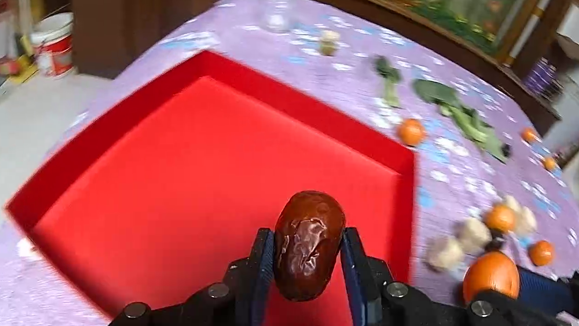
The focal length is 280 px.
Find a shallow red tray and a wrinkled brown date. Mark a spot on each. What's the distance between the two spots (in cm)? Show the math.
Shallow red tray: at (199, 146), depth ≈ 21.4 cm
Wrinkled brown date: at (307, 243), depth ≈ 10.7 cm
Offset in the image plane ≈ 9.7 cm
Depth offset = 21.4 - 10.7 = 10.7 cm
Straight-line distance = √(offset in the image plane² + depth offset²) = √(9.7² + 10.7²) = 14.4 cm
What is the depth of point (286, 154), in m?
0.242
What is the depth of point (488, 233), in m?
0.233
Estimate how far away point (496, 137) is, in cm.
44.8
